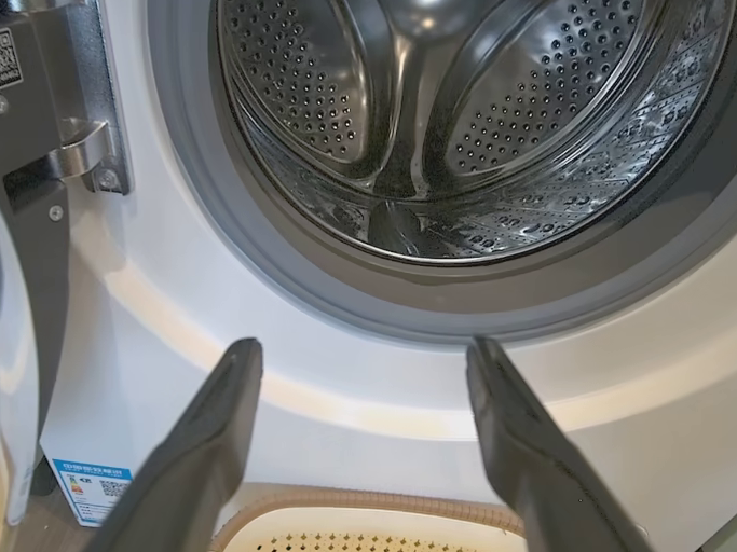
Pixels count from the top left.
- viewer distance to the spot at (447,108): 24 in
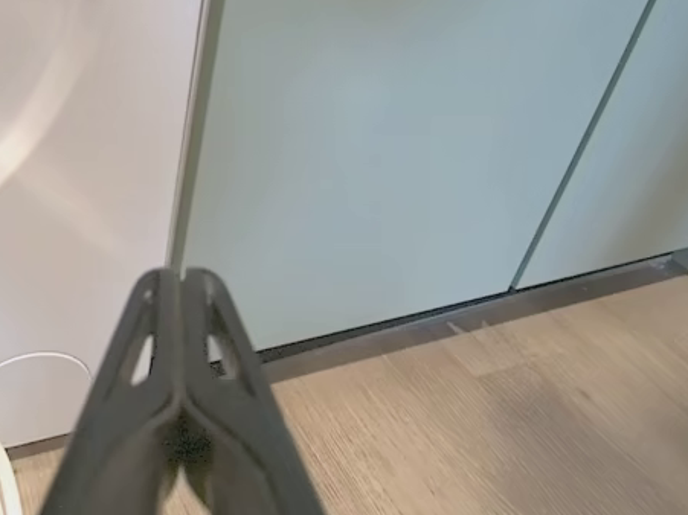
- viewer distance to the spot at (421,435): 31 in
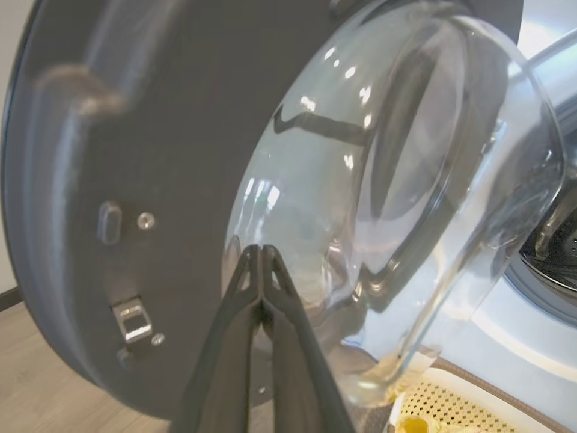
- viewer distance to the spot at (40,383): 20 in
